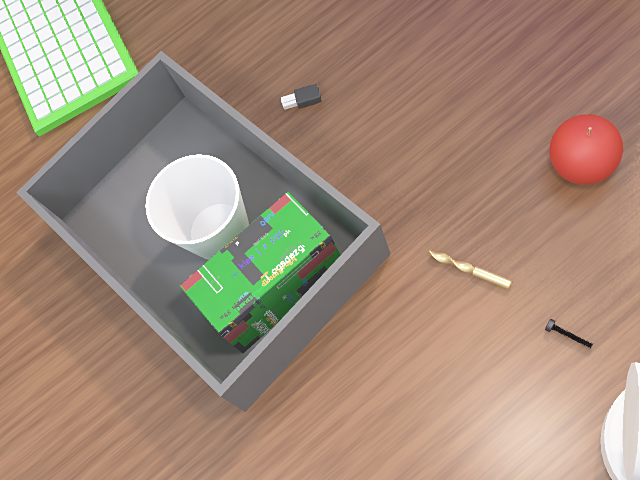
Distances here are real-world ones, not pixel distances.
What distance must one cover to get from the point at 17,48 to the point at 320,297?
496mm

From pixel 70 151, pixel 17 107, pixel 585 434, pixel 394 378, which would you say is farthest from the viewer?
pixel 17 107

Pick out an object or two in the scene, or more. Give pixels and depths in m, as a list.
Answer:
- cup (196,204): 0.829 m

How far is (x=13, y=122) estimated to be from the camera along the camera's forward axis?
3.076 ft

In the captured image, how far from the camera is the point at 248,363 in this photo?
70.0cm

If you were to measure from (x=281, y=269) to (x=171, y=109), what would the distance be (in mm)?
271

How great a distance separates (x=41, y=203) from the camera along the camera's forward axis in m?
0.83

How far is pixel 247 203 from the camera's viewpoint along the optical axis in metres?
0.84

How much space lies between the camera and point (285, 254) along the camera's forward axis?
2.386 feet

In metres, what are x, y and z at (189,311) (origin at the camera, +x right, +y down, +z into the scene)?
(-0.127, 0.069, 0.807)

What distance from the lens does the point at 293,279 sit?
2.422 ft

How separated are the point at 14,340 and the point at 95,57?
0.32 m

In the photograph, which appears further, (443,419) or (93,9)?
(93,9)

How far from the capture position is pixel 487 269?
76.6 cm

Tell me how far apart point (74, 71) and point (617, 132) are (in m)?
0.58

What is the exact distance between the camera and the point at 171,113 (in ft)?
2.94

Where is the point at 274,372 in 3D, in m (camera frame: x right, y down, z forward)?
(-0.041, 0.120, 0.755)

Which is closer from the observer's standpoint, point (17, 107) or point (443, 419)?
point (443, 419)
